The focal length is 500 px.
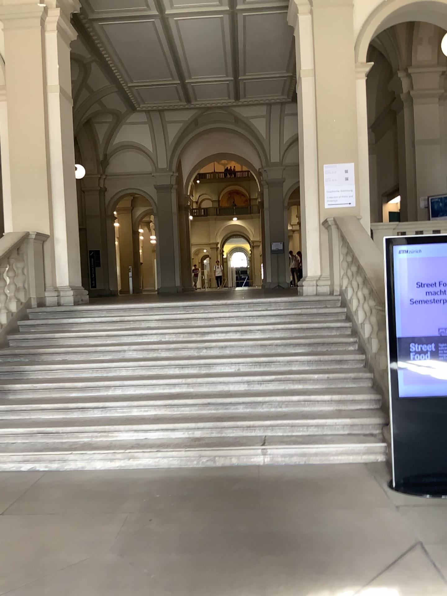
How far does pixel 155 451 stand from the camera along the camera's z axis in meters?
4.36

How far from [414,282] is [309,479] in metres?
1.69

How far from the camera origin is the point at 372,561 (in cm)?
269

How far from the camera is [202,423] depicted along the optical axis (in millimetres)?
4465

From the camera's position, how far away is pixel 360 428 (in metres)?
4.39

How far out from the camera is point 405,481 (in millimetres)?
3510

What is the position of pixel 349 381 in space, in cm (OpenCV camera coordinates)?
(127, 90, 498)

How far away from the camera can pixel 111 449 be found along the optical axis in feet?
14.3

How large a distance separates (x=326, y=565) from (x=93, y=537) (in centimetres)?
140

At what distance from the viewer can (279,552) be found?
2809 millimetres

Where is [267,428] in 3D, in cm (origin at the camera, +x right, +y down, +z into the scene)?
(40, 120, 438)

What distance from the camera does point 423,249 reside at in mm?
3562

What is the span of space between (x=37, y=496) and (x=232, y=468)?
1513mm

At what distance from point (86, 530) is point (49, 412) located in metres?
1.73

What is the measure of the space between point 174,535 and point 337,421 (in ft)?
6.45

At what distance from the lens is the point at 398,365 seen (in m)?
3.68

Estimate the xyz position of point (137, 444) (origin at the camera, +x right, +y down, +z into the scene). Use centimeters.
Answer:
(-75, 135, 439)
